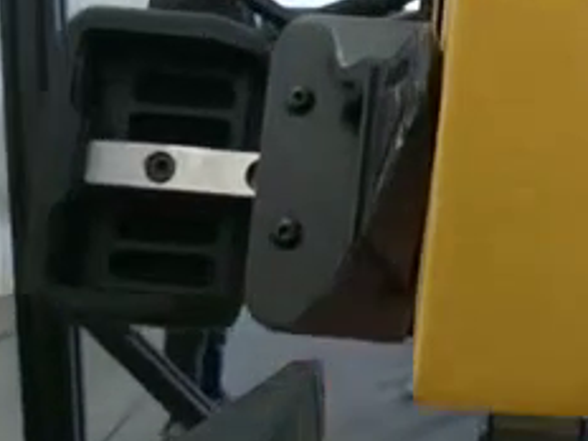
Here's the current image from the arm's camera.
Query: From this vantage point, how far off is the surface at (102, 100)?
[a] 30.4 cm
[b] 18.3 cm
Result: [b] 18.3 cm
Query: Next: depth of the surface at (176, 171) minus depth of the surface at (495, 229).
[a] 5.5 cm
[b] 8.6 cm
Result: [b] 8.6 cm
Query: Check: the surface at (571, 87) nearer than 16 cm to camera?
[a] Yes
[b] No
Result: [a] Yes
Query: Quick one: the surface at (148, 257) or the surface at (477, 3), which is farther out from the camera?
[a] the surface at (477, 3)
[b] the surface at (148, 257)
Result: [b] the surface at (148, 257)
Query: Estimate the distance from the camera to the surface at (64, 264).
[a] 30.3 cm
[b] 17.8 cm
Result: [b] 17.8 cm
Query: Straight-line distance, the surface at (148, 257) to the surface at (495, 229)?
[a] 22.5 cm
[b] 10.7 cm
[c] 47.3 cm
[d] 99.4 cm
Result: [b] 10.7 cm
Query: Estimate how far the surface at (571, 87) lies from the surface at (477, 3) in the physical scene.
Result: 1.2 cm
